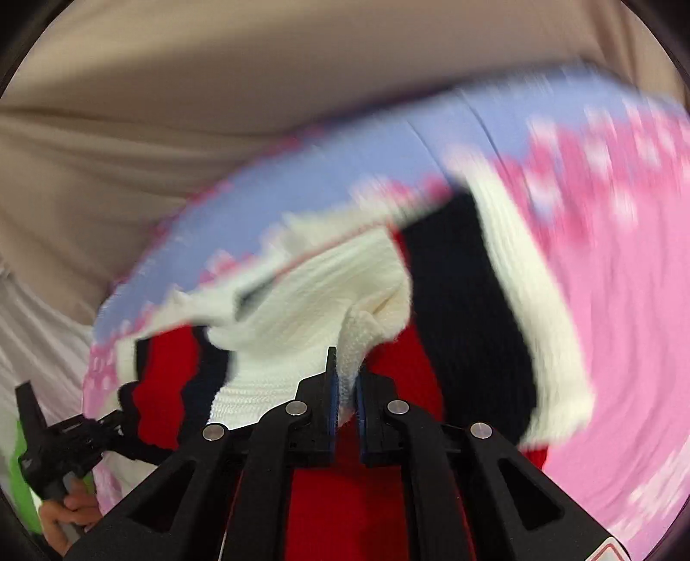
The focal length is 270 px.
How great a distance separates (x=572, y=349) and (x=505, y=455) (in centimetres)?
9.7

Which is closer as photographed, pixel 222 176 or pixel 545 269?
pixel 545 269

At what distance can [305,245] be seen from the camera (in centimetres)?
23.2

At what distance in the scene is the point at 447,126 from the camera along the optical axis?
8.92 inches

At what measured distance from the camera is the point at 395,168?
0.232 m

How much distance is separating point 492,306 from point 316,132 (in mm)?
330

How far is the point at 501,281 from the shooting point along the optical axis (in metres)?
0.138

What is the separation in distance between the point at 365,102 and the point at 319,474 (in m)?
0.361

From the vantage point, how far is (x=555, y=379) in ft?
0.330

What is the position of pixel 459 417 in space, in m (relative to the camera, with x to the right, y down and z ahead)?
(0.057, 0.065, 0.114)

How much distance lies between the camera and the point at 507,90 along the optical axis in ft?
0.691

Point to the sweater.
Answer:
(310, 294)

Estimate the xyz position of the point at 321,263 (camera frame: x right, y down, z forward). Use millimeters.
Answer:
(-19, -17, 191)

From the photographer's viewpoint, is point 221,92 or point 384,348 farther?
point 221,92

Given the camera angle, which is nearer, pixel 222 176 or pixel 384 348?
pixel 384 348

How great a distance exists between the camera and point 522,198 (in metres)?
0.160

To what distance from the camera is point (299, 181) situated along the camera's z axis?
0.994ft

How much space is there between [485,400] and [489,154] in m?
0.195
